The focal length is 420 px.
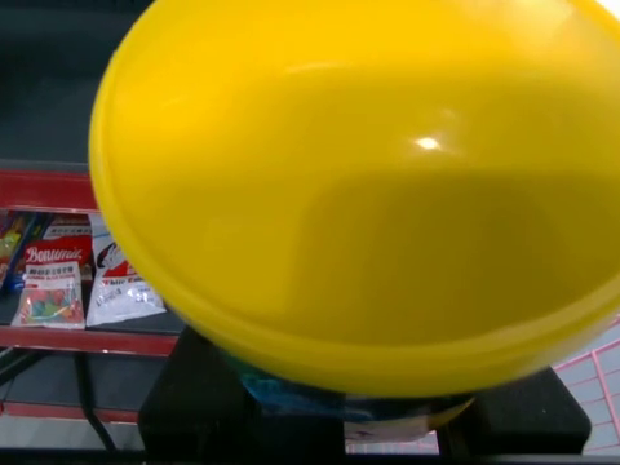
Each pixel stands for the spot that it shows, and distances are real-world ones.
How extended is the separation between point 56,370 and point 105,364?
5.06 inches

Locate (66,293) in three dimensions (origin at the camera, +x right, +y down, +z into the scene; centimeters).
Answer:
(-43.0, 10.9, 73.4)

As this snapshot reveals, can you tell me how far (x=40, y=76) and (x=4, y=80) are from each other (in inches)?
1.49

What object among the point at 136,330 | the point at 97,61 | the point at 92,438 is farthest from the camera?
the point at 92,438

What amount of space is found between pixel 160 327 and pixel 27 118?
41.8 centimetres

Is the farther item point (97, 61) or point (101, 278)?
point (101, 278)

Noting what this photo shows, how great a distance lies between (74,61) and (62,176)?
7.34 inches

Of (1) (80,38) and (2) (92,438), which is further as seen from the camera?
(2) (92,438)

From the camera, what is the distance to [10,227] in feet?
2.614

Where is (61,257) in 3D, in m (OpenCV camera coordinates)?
(-0.447, 0.046, 0.748)

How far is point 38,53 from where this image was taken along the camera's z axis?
0.488 m

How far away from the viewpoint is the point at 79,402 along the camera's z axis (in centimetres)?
102.7

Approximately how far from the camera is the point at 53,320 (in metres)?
0.724

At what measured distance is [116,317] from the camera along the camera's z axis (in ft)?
2.387

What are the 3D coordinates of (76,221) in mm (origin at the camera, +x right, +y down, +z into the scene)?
(-464, -21, 827)

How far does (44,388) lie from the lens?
3.442 feet

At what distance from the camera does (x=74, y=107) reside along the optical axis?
0.431 m

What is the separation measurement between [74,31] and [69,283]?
426 millimetres

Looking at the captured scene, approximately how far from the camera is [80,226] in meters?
0.812

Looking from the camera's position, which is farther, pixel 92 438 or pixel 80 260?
pixel 92 438

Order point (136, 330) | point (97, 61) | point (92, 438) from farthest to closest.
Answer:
point (92, 438) > point (136, 330) > point (97, 61)

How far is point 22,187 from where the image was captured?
384mm

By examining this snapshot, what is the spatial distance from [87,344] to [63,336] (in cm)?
4.2
